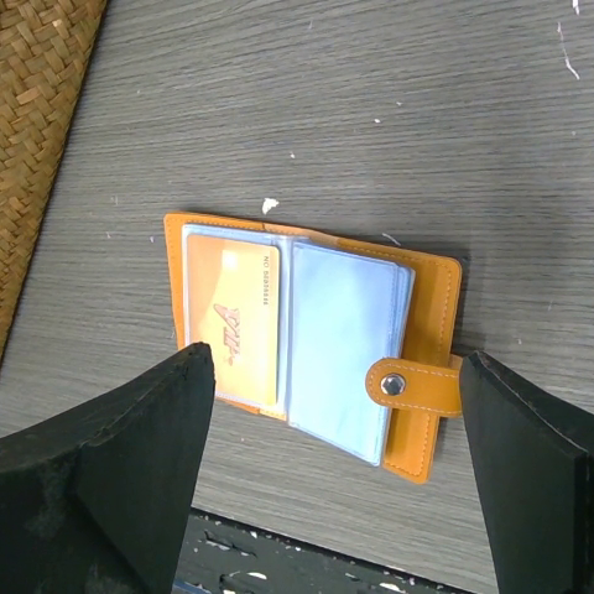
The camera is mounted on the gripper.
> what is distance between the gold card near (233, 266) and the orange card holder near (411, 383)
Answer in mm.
Looks like 110 mm.
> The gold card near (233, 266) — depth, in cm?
The depth is 26.7 cm.
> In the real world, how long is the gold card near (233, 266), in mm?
That's around 86 mm.
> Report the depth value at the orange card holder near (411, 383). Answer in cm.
Depth: 21.4 cm.
